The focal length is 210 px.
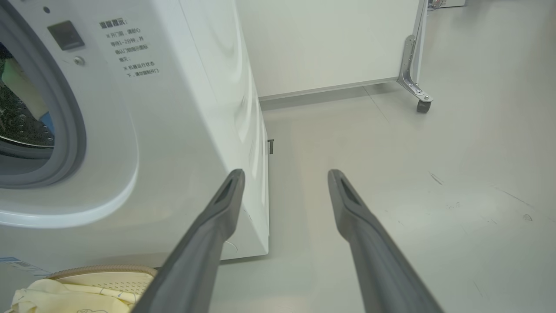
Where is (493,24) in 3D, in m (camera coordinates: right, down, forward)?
(1.534, -1.054, 1.446)

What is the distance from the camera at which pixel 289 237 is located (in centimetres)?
49.3

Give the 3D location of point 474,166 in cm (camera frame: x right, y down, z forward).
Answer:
(51.8, -1.4, 55.5)

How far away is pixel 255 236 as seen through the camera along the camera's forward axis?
385 millimetres

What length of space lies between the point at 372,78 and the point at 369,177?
46.4cm

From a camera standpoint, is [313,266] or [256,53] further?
[256,53]

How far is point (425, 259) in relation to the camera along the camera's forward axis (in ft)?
1.34

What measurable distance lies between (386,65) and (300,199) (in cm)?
63.2

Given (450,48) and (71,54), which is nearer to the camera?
(71,54)

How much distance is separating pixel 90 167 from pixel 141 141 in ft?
0.35

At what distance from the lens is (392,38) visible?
0.74m

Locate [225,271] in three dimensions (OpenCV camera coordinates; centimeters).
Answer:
(-11.5, 21.3, 46.0)

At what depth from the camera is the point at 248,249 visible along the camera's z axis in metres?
0.42

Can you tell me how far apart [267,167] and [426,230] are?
427 millimetres

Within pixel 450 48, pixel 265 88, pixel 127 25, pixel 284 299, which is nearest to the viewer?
pixel 127 25

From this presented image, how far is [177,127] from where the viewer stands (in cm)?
21.4

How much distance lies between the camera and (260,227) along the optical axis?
410 millimetres

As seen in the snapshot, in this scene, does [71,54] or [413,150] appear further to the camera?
[413,150]

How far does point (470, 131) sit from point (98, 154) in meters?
0.92

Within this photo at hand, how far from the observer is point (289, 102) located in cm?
101.7

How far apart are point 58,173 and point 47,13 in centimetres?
19.1

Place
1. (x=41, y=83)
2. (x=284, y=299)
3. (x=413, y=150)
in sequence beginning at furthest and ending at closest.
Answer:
1. (x=413, y=150)
2. (x=284, y=299)
3. (x=41, y=83)

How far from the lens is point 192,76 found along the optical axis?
0.19 m
